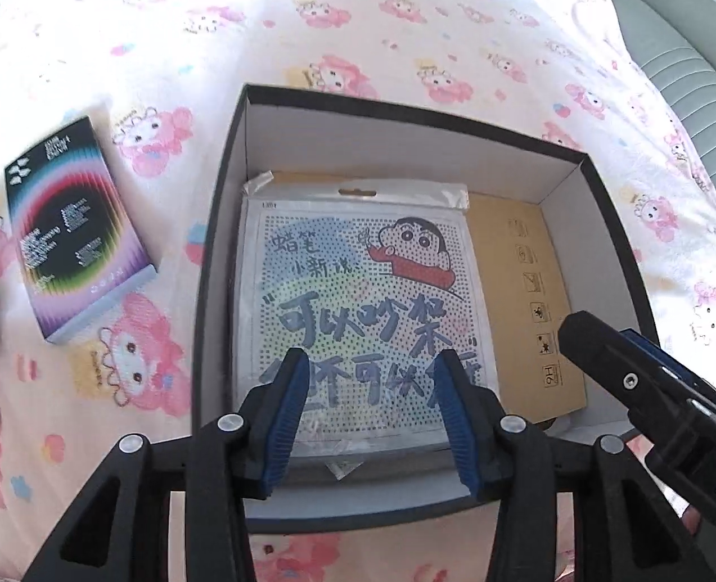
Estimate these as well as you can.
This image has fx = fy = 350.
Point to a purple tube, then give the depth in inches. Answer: Purple tube not visible.
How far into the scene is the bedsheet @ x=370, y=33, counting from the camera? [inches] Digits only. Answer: 16.5
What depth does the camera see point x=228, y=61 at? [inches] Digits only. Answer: 12.7
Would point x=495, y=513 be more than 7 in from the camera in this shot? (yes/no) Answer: Yes.
